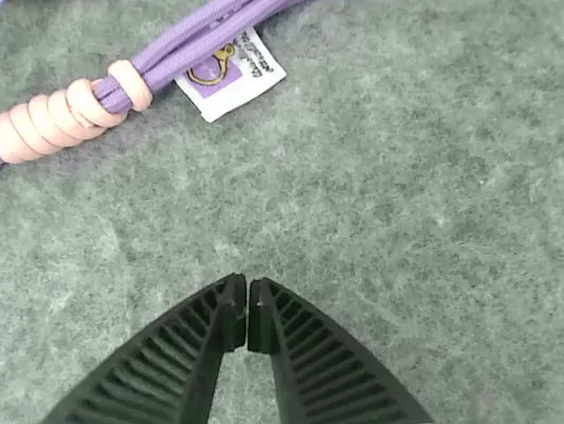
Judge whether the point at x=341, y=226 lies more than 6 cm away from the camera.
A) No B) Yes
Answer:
B) Yes
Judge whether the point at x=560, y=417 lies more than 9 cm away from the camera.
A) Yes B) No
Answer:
A) Yes
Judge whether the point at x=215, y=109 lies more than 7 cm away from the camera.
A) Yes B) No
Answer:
A) Yes
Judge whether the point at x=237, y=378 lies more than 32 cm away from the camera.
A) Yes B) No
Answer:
B) No
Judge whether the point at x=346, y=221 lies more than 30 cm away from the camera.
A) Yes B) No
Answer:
B) No
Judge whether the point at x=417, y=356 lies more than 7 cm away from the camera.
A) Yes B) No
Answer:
A) Yes
